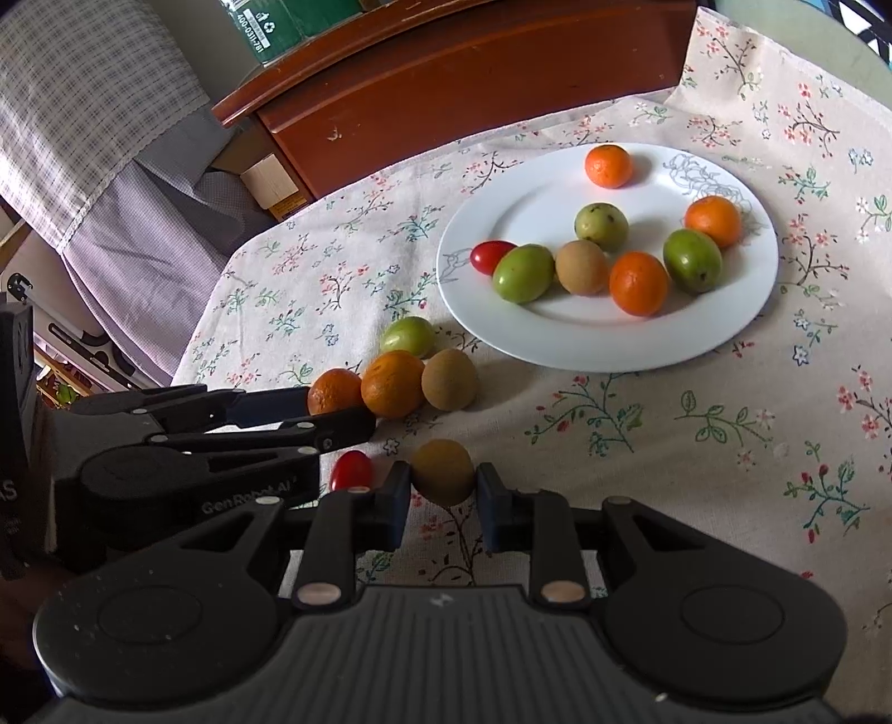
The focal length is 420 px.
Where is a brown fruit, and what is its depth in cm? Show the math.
Pixel: (441, 463)
Edges: (439, 439), (446, 506)
Size in pixels = sqrt((446 - 439)^2 + (506 - 439)^2) = 67 px
Actual size ≈ 2.4 cm
Distance from the camera = focal length * actual size / size in pixels = 420 * 2.4 / 67 = 15.0 cm
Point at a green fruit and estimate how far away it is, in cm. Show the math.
Pixel: (524, 272)
Edges: (506, 254), (544, 292)
Size in pixels = sqrt((544 - 506)^2 + (292 - 254)^2) = 54 px
Actual size ≈ 2.8 cm
Distance from the camera = focal length * actual size / size in pixels = 420 * 2.8 / 54 = 21.8 cm
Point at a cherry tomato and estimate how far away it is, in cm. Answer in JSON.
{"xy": [488, 255], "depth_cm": 22.3}
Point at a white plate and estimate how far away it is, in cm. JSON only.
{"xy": [531, 204], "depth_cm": 26.6}
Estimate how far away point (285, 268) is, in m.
0.376
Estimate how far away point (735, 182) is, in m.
0.193
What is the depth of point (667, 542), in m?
0.071
